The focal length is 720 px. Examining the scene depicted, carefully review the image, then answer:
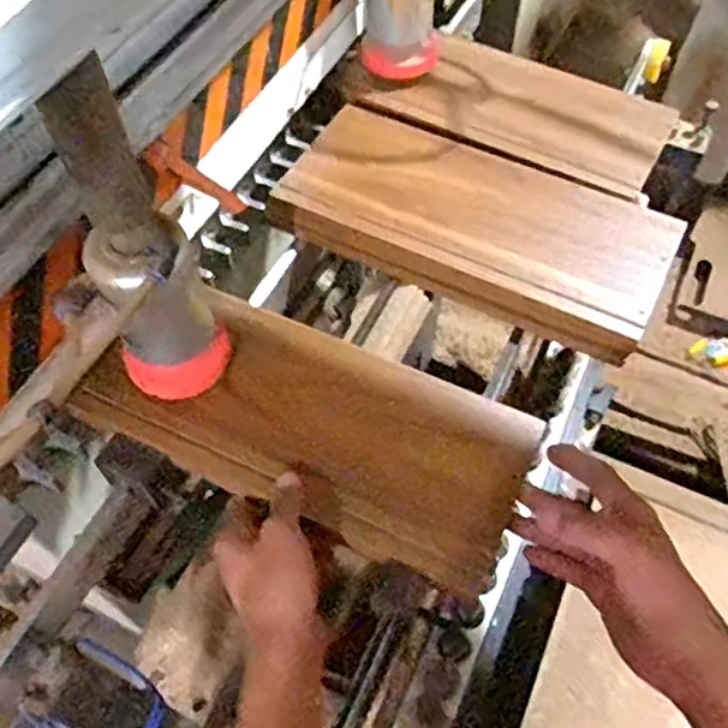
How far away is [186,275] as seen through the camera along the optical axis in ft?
1.535

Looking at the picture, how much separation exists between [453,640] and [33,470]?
1.191 ft

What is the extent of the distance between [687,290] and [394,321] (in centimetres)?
100.5

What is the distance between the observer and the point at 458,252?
623mm

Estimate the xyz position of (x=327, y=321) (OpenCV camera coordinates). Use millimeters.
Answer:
(-43, -50, 839)

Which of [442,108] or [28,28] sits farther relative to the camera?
[442,108]

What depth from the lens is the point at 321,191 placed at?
2.167 ft

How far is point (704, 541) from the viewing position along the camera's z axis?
4.184ft

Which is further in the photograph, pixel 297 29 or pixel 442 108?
pixel 442 108

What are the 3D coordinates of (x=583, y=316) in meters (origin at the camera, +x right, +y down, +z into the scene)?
(0.179, -0.039, 0.584)

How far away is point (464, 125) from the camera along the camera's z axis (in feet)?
2.457

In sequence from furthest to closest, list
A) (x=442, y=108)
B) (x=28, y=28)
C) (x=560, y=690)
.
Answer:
(x=560, y=690) → (x=442, y=108) → (x=28, y=28)

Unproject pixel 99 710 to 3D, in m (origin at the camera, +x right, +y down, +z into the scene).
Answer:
(-0.285, 0.372, 0.769)

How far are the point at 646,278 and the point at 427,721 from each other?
405 mm

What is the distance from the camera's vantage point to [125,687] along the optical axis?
0.783 m

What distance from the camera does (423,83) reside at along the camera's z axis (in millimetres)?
770

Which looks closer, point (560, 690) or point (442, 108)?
point (442, 108)

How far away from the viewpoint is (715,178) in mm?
1725

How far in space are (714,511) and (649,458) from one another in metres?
0.215

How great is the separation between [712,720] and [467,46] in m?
0.673

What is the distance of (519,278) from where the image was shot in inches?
23.96

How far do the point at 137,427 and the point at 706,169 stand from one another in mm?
1615

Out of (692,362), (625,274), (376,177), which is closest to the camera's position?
(625,274)
